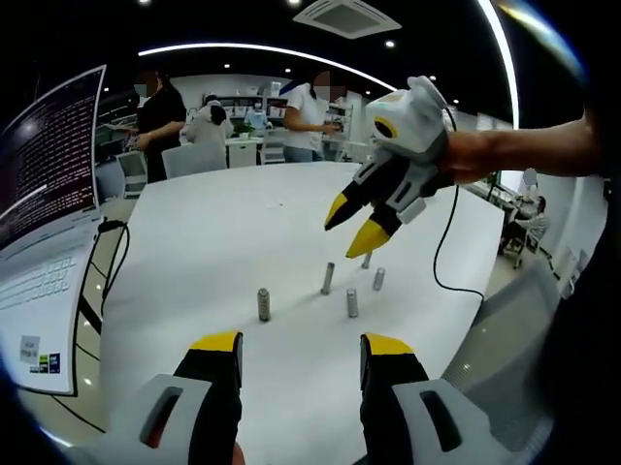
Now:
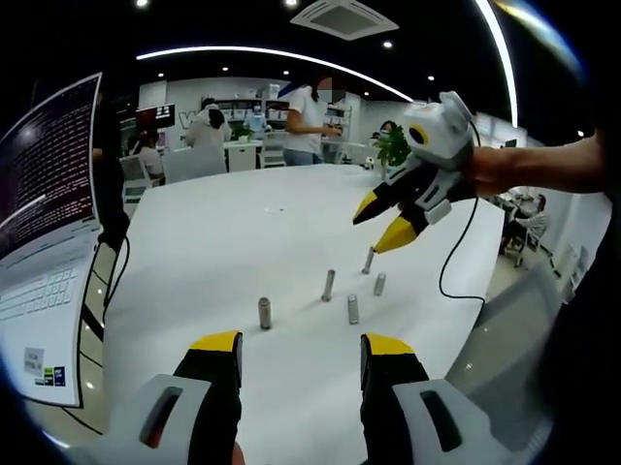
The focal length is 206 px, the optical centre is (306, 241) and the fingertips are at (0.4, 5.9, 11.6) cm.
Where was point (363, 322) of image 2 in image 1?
[362, 316]
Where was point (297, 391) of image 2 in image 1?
[296, 385]
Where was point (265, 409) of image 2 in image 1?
[264, 402]
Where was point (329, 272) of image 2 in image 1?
[328, 265]
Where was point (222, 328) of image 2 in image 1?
[222, 324]
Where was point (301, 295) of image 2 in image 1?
[300, 288]
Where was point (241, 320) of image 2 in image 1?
[240, 310]
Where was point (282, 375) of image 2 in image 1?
[281, 368]
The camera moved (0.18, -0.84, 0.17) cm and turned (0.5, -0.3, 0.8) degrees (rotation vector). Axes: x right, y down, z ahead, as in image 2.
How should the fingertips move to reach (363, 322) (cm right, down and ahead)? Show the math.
Same point in image 1: (362, 316)
Lens distortion: small
Without the rotation = (362, 316) rotated by (-0.5, 0.3, -0.8) degrees = (364, 317)
Disparity in y = 317 − 322 = -5 px, too small to triangulate
Depth ≈ 28.8 cm
Right of the camera ≈ 8.7 cm
Down from the camera ≈ 12.4 cm
From the fingertips = (right, down, depth) − fingertips = (8.7, 12.4, 28.8) − (0.4, 5.9, 11.6) = (8.3, 6.5, 17.2) cm
Is that point where the fingertips would close? no
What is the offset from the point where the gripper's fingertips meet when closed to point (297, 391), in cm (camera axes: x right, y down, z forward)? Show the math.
Same point in image 1: (296, 385)
Lens distortion: too large to triangulate
Depth ≈ 19.3 cm
Right of the camera ≈ -1.0 cm
Down from the camera ≈ 17.6 cm
From the fingertips = (right, down, depth) − fingertips = (-1.0, 17.6, 19.3) − (0.4, 5.9, 11.6) = (-1.4, 11.7, 7.7) cm
Is that point where the fingertips would close? no
